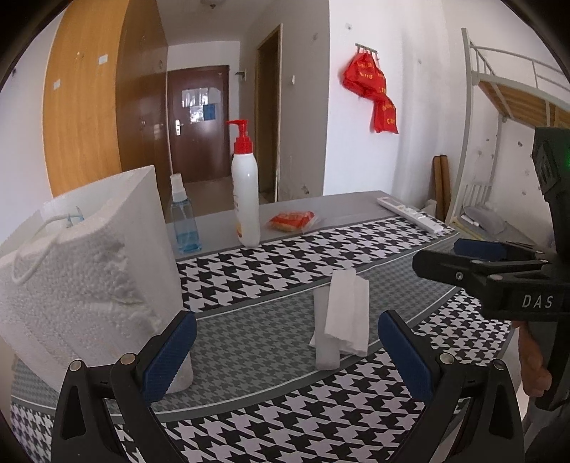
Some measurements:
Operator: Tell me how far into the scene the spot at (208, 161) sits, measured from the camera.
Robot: around 336.1 centimetres
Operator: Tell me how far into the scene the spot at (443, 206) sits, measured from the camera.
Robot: around 193.9 centimetres
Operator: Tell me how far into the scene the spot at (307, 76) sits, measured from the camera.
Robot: around 122.6 centimetres
